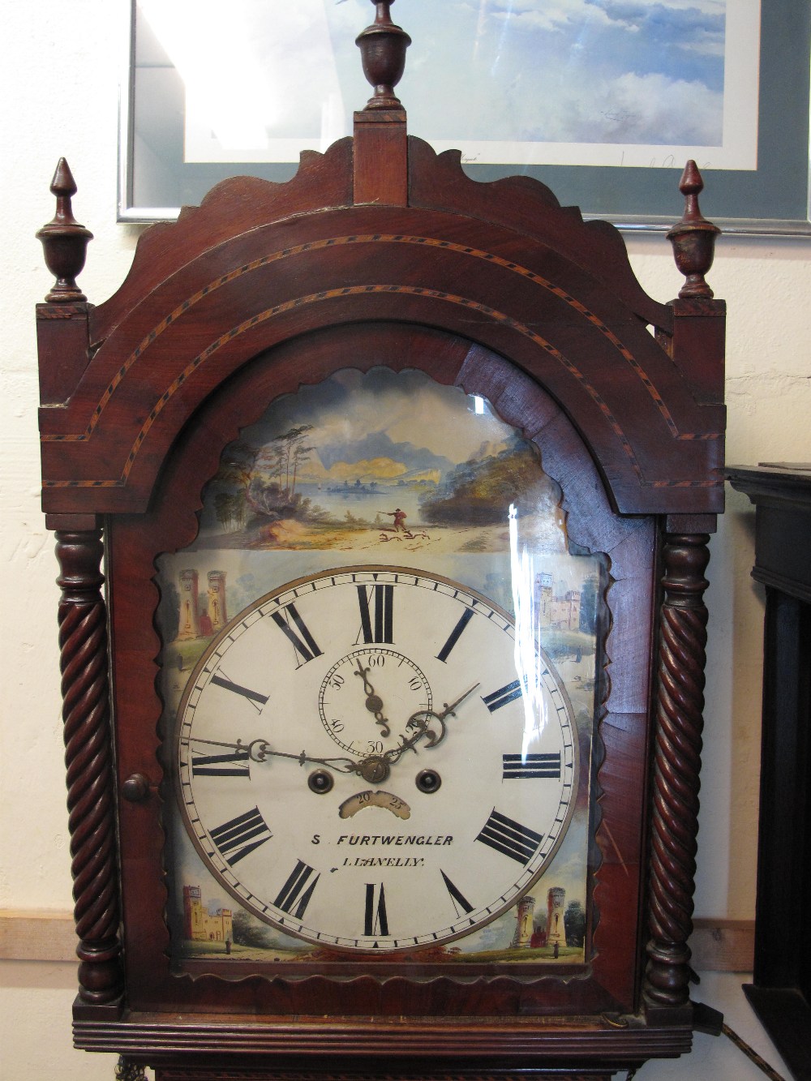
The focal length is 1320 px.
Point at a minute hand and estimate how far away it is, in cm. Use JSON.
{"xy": [268, 752], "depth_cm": 105.1}
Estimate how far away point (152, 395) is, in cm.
99.5
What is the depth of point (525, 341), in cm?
98.9
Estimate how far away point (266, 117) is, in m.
1.239
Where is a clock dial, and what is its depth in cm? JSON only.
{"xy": [375, 758], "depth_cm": 104.9}
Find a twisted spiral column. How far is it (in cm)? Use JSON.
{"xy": [89, 763], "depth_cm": 103.0}
